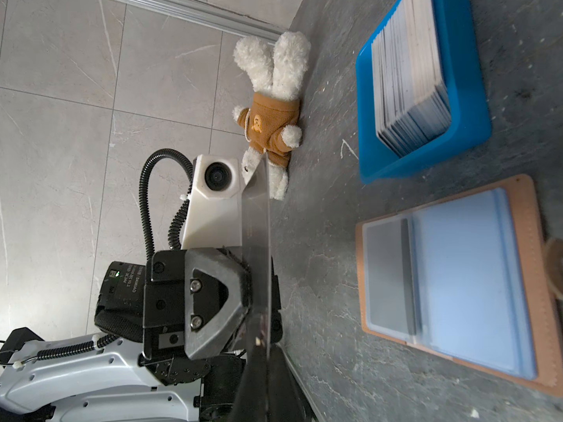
which nearer the blue tray at (470,95) vs the grey card at (387,273): The blue tray
the surface at (107,233) to the surface at (90,379) depth separation: 370mm
depth of the surface at (297,70): 473mm
3D dist the blue tray at (470,95) to the grey card at (387,273): 142mm
closer: the surface at (537,270) or the surface at (370,323): The surface at (537,270)
range to the surface at (121,326): 226mm
range to the surface at (538,207): 152mm
